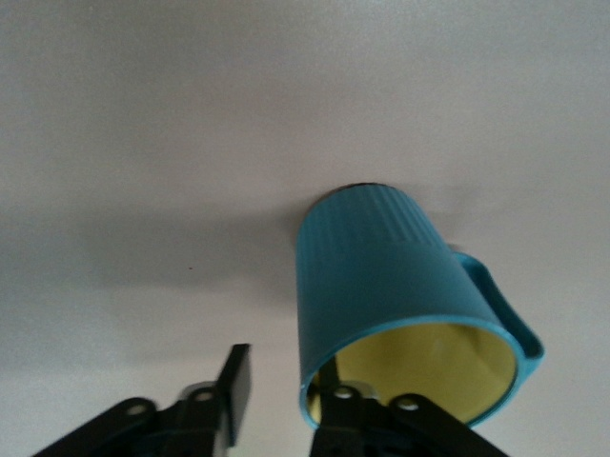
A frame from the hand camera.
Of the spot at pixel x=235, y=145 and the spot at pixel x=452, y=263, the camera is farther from the spot at pixel x=235, y=145.
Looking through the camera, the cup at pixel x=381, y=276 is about 130 mm away.
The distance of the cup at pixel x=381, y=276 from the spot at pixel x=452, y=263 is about 35 mm.
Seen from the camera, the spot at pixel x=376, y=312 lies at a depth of 117 mm.
